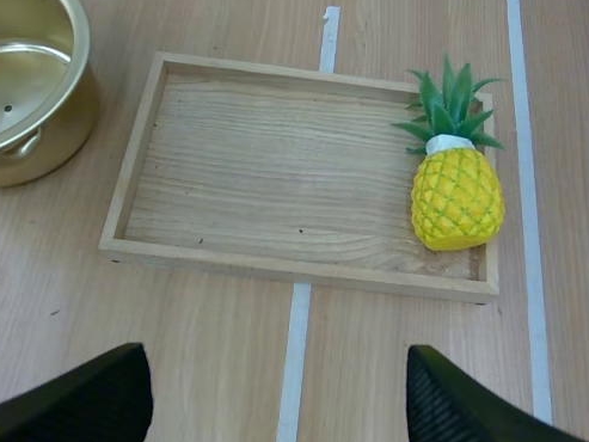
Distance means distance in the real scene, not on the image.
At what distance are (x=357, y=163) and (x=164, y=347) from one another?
0.610 feet

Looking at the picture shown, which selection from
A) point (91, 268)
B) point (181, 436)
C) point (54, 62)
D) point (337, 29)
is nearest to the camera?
point (181, 436)

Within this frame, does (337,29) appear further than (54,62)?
Yes

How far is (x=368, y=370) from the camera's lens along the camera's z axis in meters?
0.30

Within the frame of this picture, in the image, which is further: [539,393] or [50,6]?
[50,6]

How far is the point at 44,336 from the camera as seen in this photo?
0.31 m

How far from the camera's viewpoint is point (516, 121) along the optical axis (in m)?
0.37

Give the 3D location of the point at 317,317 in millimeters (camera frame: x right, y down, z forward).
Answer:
(16, 65, 310)

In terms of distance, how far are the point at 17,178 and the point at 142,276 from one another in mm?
111

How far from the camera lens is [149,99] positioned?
0.35 meters

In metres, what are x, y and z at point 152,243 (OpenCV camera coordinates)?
(-0.096, 0.015, 0.322)

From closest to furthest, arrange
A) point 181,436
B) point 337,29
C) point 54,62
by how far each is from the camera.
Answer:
point 181,436, point 54,62, point 337,29

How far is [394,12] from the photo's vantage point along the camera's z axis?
0.41 meters

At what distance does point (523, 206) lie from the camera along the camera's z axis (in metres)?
0.34

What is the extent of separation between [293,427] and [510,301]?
171 millimetres

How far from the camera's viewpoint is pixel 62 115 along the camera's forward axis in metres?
0.31

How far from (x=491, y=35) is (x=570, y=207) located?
0.554 feet

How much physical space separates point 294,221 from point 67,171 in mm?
172

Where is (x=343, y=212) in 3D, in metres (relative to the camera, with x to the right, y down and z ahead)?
(0.035, -0.006, 0.330)

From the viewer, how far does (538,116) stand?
368 millimetres

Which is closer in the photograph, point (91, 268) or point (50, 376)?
point (50, 376)

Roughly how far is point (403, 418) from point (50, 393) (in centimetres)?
24.9

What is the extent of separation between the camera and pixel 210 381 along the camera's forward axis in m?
0.30
